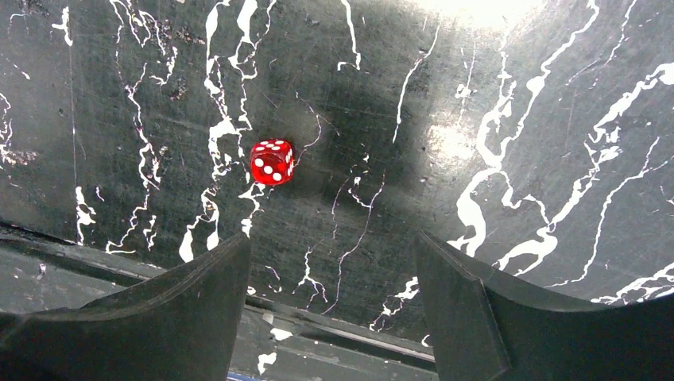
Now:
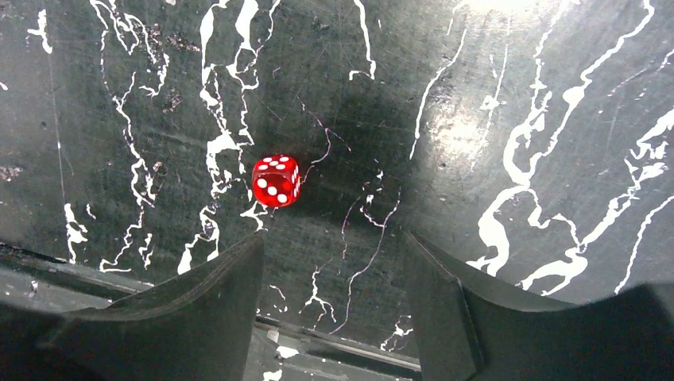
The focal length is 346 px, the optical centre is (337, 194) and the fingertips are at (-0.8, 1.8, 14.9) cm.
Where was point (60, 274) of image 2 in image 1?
[67, 258]
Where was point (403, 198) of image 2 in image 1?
[387, 180]
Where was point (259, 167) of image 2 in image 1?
[256, 148]
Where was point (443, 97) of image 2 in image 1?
[421, 85]
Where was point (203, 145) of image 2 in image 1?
[205, 130]
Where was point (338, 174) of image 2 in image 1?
[328, 157]
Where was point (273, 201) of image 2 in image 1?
[269, 180]
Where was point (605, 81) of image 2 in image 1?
[562, 71]
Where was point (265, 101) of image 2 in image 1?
[262, 90]
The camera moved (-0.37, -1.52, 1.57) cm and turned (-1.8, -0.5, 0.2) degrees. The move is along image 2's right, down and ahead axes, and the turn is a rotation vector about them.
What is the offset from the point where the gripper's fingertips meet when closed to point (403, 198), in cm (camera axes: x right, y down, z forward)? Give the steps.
Same point in image 1: (387, 180)
Lens distortion: small
Without the rotation = (387, 180) rotated by (1.8, 0.5, -0.2) degrees = (390, 169)
Disparity in y = 169 - 198 = -29 px
Pixels from centre = 169 - 194 = -25 px
Depth = (focal length * move down - pixels from centre * move ahead) / disparity = (346 * (-1.52) - (-25) * 1.57) / (-29) = (-525.92 - (-39.25)) / (-29) = -486.67 / (-29) = 16.8 cm
Right of the camera = (x - centre x) * depth / focal length = (403 - 337) * 16.8 / 346 = 3.2 cm
Down from the camera = (y - centre y) * depth / focal length = (198 - 194) * 16.8 / 346 = 0.2 cm
Offset = (right, down, depth) - fingertips = (3.2, 0.2, 16.8) - (-0.8, 1.8, 14.9) = (4.0, -1.6, 1.9) cm
If I closed now, would that point be between the fingertips? no
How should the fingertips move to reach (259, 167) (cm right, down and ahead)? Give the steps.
Same point in image 1: (256, 148)
Lens distortion: small
Without the rotation = (256, 148) rotated by (1.8, 0.5, -0.2) degrees = (259, 137)
Disparity in y = 137 - 167 = -30 px
Pixels from centre = 137 - 194 = -57 px
Depth = (focal length * move down - pixels from centre * move ahead) / disparity = (346 * (-1.52) - (-57) * 1.57) / (-30) = (-525.92 - (-89.49)) / (-30) = -436.43 / (-30) = 14.5 cm
Right of the camera = (x - centre x) * depth / focal length = (259 - 337) * 14.5 / 346 = -3.3 cm
Down from the camera = (y - centre y) * depth / focal length = (167 - 194) * 14.5 / 346 = -1.1 cm
Offset = (right, down, depth) - fingertips = (-3.3, -1.1, 14.5) - (-0.8, 1.8, 14.9) = (-2.5, -2.9, -0.4) cm
If I closed now, would that point be between the fingertips? no
